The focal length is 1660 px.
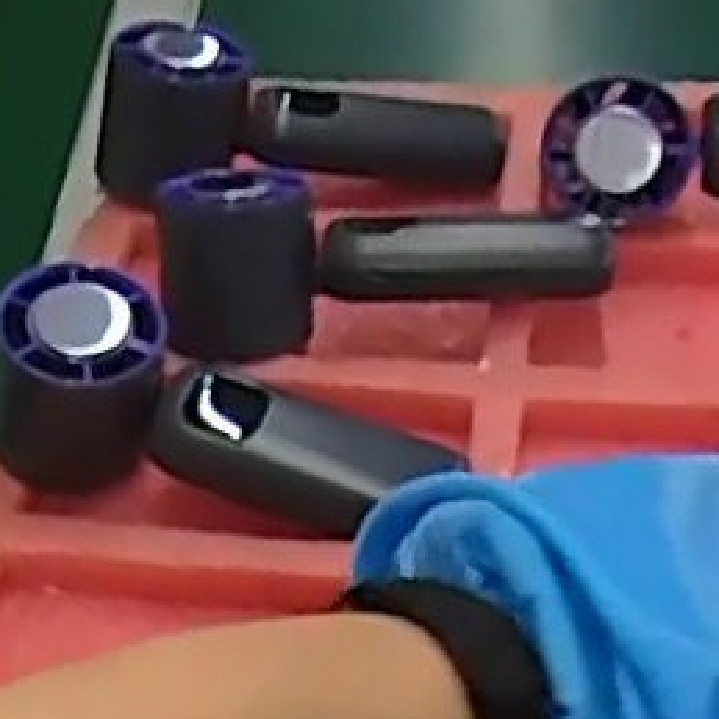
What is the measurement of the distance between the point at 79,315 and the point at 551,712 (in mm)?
234

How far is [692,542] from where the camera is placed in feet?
1.236

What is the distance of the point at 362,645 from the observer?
0.337 meters

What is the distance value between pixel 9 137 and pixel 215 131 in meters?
0.315

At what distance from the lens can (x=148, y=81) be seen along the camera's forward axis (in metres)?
0.608

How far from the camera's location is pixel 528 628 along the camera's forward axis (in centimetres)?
34.2

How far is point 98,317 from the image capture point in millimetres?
514

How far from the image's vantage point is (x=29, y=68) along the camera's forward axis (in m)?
0.923

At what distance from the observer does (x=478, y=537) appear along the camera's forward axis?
36.9 cm

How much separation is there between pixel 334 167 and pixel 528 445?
5.76 inches

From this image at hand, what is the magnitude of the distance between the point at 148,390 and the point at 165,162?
14.8 cm

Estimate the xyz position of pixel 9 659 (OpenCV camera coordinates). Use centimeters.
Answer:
(-10.5, 9.0, 49.8)

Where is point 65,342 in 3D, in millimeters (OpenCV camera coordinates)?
(-90, -5, 503)

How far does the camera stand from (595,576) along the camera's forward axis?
35.6 centimetres

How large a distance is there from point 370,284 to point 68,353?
114mm

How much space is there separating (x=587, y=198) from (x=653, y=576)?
251 millimetres

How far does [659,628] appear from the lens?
34.4cm

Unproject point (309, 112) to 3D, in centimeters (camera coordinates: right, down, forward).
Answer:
(-1.9, -9.5, 63.1)
